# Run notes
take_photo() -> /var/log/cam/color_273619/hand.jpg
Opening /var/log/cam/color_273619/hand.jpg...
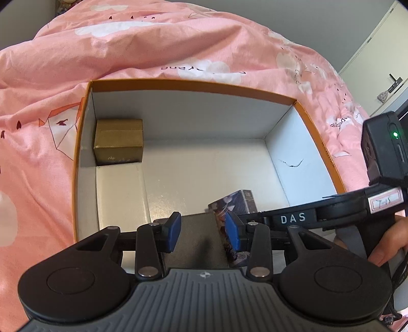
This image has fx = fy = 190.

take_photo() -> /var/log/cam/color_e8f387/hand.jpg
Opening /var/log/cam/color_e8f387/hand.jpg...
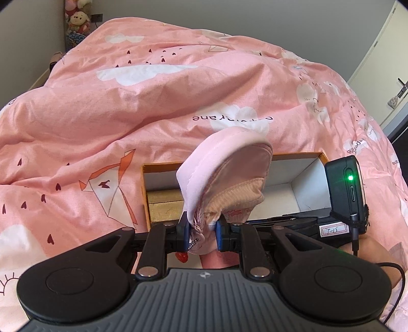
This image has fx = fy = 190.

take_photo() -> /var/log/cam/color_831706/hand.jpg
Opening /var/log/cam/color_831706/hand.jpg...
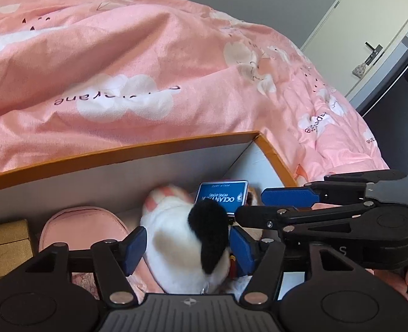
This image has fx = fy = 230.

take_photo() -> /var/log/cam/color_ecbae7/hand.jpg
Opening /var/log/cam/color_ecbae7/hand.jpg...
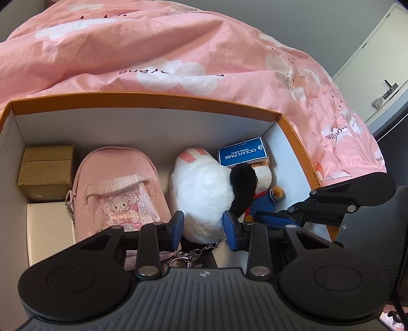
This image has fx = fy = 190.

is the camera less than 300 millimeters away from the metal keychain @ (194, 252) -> Yes
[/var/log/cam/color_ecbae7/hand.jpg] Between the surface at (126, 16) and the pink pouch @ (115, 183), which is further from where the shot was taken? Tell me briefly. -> My answer is the surface at (126, 16).
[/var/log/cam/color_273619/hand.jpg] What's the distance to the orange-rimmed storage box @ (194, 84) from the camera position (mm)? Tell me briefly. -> That's 205 millimeters.
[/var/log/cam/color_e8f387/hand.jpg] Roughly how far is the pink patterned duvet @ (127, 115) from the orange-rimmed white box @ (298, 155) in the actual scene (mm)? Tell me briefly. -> It's about 295 millimeters.
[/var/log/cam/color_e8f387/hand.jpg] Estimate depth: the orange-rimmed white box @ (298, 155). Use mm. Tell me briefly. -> Looks like 278 millimeters.
